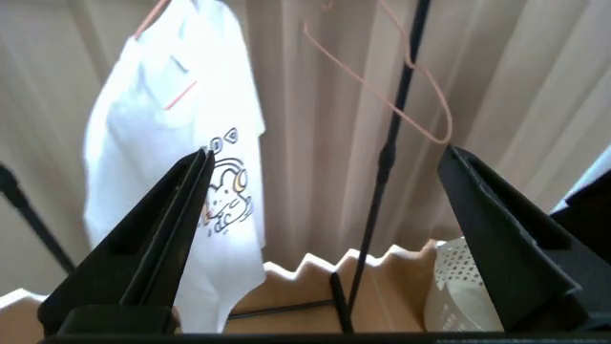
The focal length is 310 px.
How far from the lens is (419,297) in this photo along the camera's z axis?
1.31 metres

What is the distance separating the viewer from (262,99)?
0.81m

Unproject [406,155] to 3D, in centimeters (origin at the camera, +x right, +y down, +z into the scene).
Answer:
(33.5, -5.3, 102.2)

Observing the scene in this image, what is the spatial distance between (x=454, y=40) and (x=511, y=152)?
546mm

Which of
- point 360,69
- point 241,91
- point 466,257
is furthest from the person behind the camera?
point 466,257

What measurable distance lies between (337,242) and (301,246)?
14.9 cm

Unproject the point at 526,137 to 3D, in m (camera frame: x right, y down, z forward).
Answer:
(0.767, -0.118, 1.068)

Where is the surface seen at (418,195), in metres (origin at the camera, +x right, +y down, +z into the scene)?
(0.441, 0.092, 1.199)

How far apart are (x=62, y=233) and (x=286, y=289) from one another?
0.83 meters

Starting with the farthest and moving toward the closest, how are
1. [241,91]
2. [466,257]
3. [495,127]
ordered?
1. [466,257]
2. [495,127]
3. [241,91]

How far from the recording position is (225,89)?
0.59 m

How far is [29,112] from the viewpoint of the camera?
744 millimetres

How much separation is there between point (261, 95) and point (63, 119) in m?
0.48

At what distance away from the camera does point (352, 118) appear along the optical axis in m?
0.87

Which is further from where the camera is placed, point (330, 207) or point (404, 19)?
point (330, 207)

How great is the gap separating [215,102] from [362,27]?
1.253 ft

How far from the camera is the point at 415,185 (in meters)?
1.14

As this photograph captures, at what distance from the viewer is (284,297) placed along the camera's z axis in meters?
1.28

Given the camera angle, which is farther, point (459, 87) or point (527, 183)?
point (527, 183)

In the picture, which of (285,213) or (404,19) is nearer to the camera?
(404,19)

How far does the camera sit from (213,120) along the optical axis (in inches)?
22.97

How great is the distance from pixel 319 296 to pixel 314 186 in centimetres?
50.5

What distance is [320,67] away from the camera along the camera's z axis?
2.577 feet
